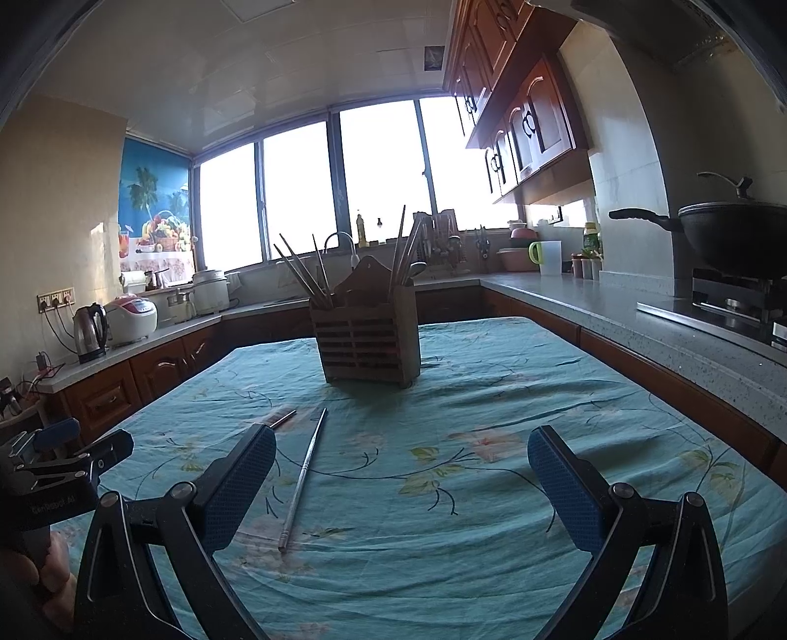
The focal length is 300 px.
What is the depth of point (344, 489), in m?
0.219
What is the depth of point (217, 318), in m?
1.458
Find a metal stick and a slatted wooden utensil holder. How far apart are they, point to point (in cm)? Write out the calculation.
Metal stick: pixel (301, 478), depth ≈ 23.2 cm
Slatted wooden utensil holder: pixel (367, 338), depth ≈ 41.6 cm
Gap across the image ≈ 12.6 cm
Depth gap = 41.6 - 23.2 = 18.4 cm
Straight-line distance = sqrt(gap across the image^2 + depth gap^2) = sqrt(12.6^2 + 18.4^2) = 22.3 cm
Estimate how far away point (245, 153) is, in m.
1.955
